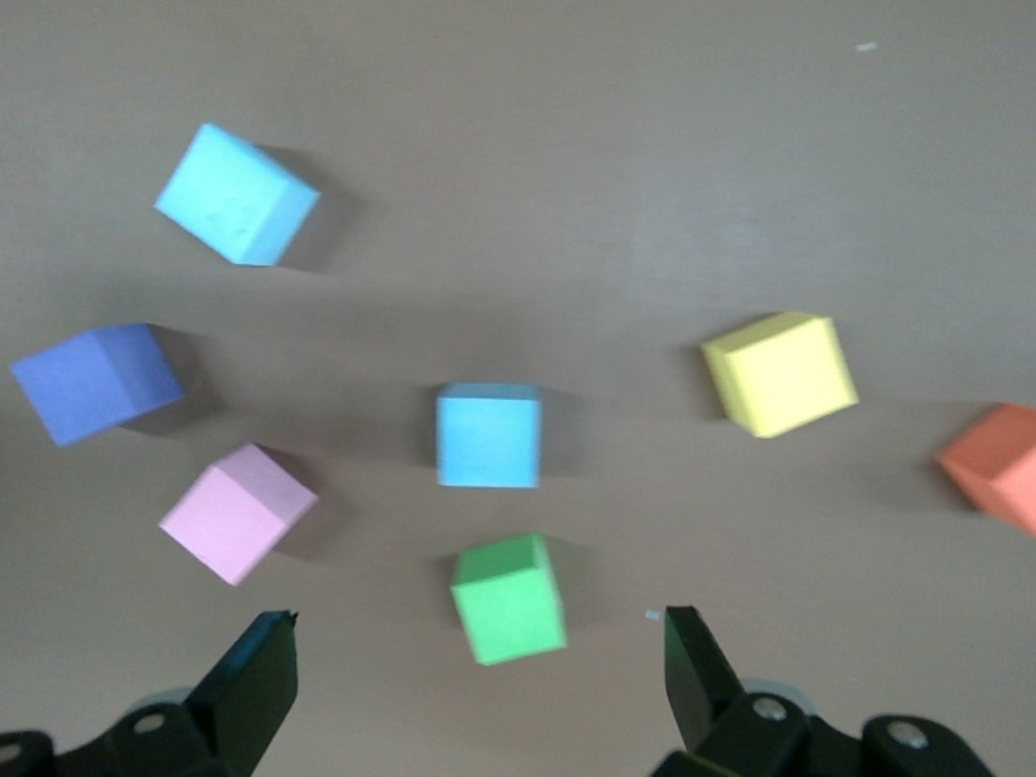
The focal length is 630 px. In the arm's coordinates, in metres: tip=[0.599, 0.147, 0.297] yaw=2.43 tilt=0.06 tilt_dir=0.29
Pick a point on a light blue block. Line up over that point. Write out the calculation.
Light blue block: pixel (488, 437)
Where the gripper would land: (513, 422)
Error right in the image ≈ -0.016 m
Error up in the image ≈ -0.010 m
Image right, in the arm's axes = (cos(yaw), sin(yaw)) = (cos(2.43), sin(2.43)) = (-0.757, 0.653)
Image up, in the arm's axes = (-sin(yaw), cos(yaw)) = (-0.653, -0.757)
Move = error right × image right + error up × image up = -0.016 × (-0.757, 0.653) + (-0.010) × (-0.653, -0.757) = (0.019, -0.003) m
New position = tip + move = (0.599, 0.147) + (0.019, -0.003) = (0.618, 0.144) m
Distance to move = √(0.019² + (-0.003)²) = 0.019 m
Already lined up (within 0.02 m)? 0.019 < 0.02, so yes
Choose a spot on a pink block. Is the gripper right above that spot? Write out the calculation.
Pink block: pixel (238, 512)
Where the gripper would land: (513, 422)
Error right in the image ≈ -0.184 m
Error up in the image ≈ -0.059 m
Image right, in the arm's axes = (cos(yaw), sin(yaw)) = (cos(2.43), sin(2.43)) = (-0.757, 0.653)
Image up, in the arm's axes = (-sin(yaw), cos(yaw)) = (-0.653, -0.757)
Move = error right × image right + error up × image up = -0.184 × (-0.757, 0.653) + (-0.059) × (-0.653, -0.757) = (0.178, -0.075) m
New position = tip + move = (0.599, 0.147) + (0.178, -0.075) = (0.777, 0.072) m
Distance to move = √(0.178² + (-0.075)²) = 0.193 m
Lined up (within 0.02 m)? 0.193 ≥ 0.02, so no
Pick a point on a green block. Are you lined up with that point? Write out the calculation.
Green block: pixel (510, 598)
Where the gripper would land: (513, 422)
Error right in the image ≈ -0.004 m
Error up in the image ≈ -0.122 m
Image right, in the arm's axes = (cos(yaw), sin(yaw)) = (cos(2.43), sin(2.43)) = (-0.757, 0.653)
Image up, in the arm's axes = (-sin(yaw), cos(yaw)) = (-0.653, -0.757)
Move = error right × image right + error up × image up = -0.004 × (-0.757, 0.653) + (-0.122) × (-0.653, -0.757) = (0.083, 0.090) m
New position = tip + move = (0.599, 0.147) + (0.083, 0.090) = (0.682, 0.237) m
Distance to move = √(0.083² + 0.090²) = 0.122 m
Lined up (within 0.02 m)? 0.122 ≥ 0.02, so no
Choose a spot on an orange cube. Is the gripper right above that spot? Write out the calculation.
Orange cube: pixel (997, 465)
Where the gripper would land: (513, 422)
Error right in the image ≈ 0.325 m
Error up in the image ≈ -0.037 m
Image right, in the arm's axes = (cos(yaw), sin(yaw)) = (cos(2.43), sin(2.43)) = (-0.757, 0.653)
Image up, in the arm's axes = (-sin(yaw), cos(yaw)) = (-0.653, -0.757)
Move = error right × image right + error up × image up = 0.325 × (-0.757, 0.653) + (-0.037) × (-0.653, -0.757) = (-0.222, 0.240) m
New position = tip + move = (0.599, 0.147) + (-0.222, 0.240) = (0.377, 0.387) m
Distance to move = √((-0.222)² + 0.240²) = 0.327 m
Lined up (within 0.02 m)? 0.327 ≥ 0.02, so no
